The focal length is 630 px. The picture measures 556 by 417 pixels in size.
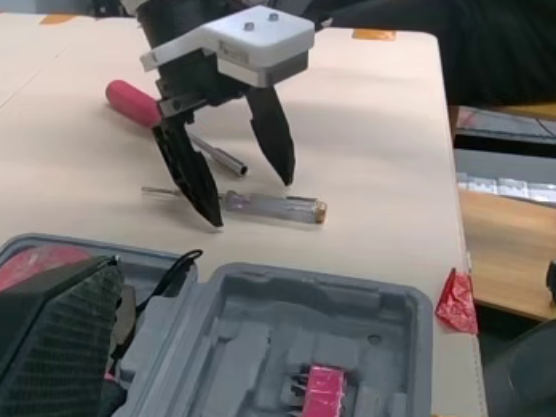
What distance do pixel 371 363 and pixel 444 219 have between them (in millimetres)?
151

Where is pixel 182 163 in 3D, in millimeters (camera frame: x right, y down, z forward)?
(-59, -28, 398)

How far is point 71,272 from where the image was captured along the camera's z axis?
0.088 metres

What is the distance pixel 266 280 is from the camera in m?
0.347

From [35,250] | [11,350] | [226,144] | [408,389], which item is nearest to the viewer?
[11,350]

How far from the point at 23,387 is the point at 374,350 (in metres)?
0.270

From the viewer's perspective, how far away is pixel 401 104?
560 mm

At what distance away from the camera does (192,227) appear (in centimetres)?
41.1

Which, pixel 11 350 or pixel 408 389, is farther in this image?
pixel 408 389

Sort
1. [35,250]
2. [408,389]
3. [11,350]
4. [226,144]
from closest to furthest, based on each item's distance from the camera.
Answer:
1. [11,350]
2. [408,389]
3. [35,250]
4. [226,144]

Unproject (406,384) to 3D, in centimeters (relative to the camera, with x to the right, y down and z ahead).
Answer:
(6.4, 8.6, 30.3)

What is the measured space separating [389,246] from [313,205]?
0.058 m

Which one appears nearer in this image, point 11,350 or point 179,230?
point 11,350

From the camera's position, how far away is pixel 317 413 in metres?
0.281

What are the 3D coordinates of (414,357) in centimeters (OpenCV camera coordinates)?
(6.9, 7.4, 30.9)

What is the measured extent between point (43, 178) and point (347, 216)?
0.731ft

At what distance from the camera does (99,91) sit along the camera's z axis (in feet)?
1.885

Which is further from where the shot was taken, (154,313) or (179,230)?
(179,230)

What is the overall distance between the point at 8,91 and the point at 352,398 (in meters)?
0.446

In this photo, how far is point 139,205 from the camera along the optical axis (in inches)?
16.96

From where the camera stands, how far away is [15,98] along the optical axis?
567 millimetres

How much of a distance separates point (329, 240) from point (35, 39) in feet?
1.479

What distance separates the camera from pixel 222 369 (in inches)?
11.98
